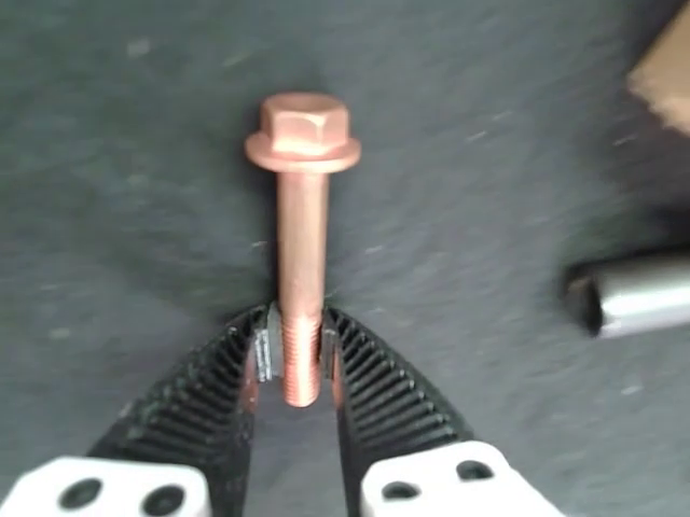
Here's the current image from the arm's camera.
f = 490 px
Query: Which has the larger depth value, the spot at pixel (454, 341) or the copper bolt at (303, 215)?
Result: the spot at pixel (454, 341)
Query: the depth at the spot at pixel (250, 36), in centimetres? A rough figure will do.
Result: around 10 cm
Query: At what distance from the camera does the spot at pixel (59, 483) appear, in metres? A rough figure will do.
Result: around 0.07 m
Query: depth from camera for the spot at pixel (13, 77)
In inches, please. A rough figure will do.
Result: around 4 in
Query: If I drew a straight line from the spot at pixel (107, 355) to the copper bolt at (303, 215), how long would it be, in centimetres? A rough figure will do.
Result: around 8 cm
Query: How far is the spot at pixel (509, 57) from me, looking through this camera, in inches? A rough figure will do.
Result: around 4 in
